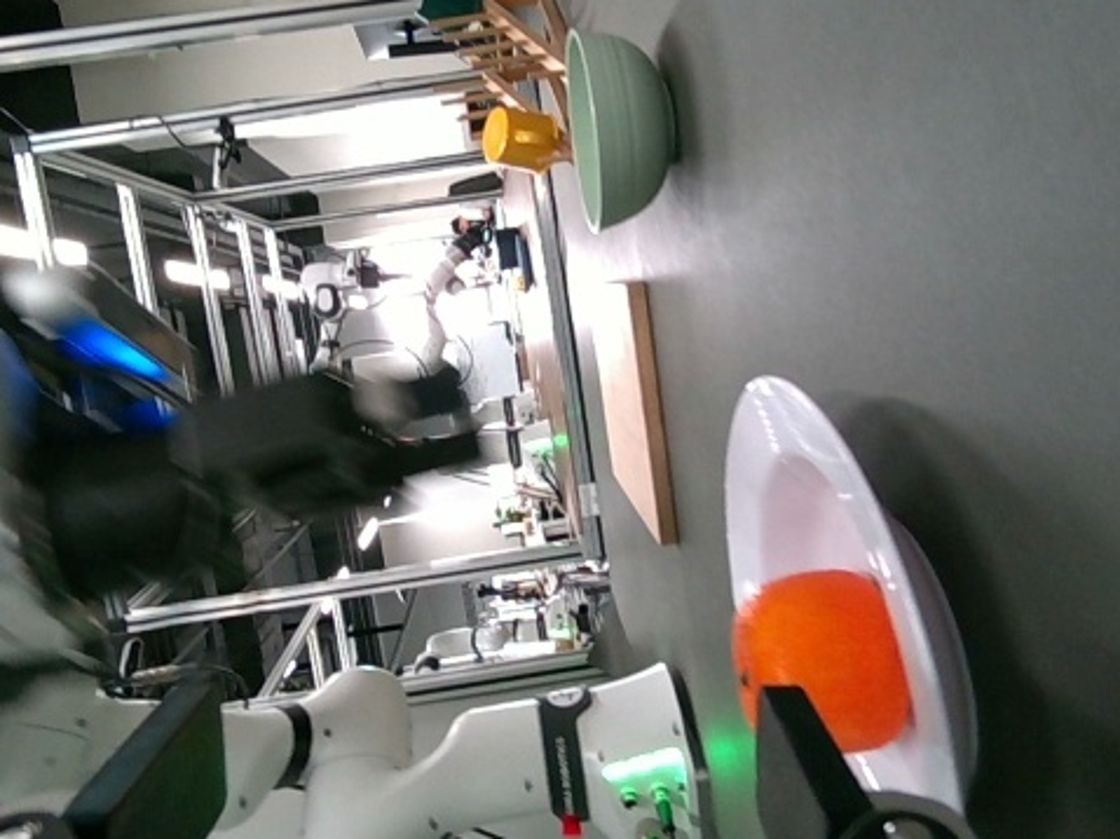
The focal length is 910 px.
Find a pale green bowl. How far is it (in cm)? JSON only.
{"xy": [622, 99], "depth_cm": 55.5}
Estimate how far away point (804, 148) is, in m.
0.36
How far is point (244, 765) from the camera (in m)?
0.78
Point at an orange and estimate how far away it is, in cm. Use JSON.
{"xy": [814, 631], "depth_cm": 30.7}
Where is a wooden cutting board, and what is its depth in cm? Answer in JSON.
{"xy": [622, 310], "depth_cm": 84.0}
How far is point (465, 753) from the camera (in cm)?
86.6
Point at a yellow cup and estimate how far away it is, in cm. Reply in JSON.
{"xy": [521, 139], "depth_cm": 104.1}
